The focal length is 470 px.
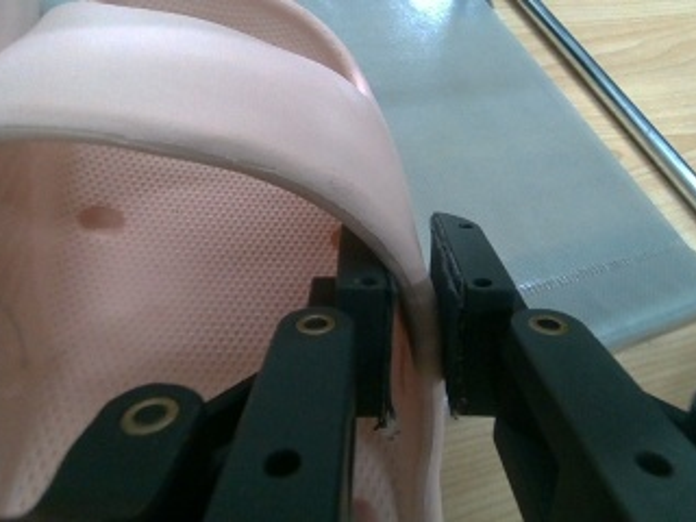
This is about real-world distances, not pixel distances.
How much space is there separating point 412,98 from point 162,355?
6.12 inches

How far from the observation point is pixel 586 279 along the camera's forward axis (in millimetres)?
174

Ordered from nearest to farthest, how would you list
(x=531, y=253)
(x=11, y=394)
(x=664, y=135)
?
(x=11, y=394) < (x=531, y=253) < (x=664, y=135)

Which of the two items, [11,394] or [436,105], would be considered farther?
[436,105]

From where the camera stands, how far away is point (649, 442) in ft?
0.16

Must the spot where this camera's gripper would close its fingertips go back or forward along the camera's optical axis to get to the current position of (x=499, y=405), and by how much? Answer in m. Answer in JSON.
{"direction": "back", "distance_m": 0.026}

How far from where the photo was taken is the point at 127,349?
11.8 centimetres

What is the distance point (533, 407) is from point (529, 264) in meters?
0.12

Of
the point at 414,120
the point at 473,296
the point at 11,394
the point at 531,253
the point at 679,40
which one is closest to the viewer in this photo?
the point at 473,296

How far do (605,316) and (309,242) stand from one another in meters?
0.11

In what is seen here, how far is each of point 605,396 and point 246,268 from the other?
8.9 cm

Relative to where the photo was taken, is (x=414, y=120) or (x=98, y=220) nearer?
(x=98, y=220)

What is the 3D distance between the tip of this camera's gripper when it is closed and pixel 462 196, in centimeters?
8.9

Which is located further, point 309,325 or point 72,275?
point 72,275

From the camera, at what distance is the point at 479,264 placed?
0.284 ft

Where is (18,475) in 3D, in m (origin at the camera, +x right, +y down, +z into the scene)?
(-0.067, 0.044, 0.101)

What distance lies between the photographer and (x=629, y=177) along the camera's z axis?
0.684 feet

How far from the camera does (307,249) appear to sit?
0.12 metres

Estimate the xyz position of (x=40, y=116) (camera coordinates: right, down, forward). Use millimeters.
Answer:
(-43, -20, 68)

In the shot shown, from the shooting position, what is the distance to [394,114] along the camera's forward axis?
20.6 centimetres

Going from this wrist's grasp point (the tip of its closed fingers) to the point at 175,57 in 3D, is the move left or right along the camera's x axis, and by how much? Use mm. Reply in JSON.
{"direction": "left", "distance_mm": 40}

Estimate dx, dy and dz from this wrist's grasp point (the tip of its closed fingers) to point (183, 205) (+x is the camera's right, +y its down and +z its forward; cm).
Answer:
(-5.5, -1.0, 2.1)

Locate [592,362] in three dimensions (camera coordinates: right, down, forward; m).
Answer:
(0.034, 0.014, 0.064)

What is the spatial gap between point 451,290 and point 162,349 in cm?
7.4

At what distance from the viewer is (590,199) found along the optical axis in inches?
7.74

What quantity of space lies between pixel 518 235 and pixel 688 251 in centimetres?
7.6

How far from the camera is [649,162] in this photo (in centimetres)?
21.9
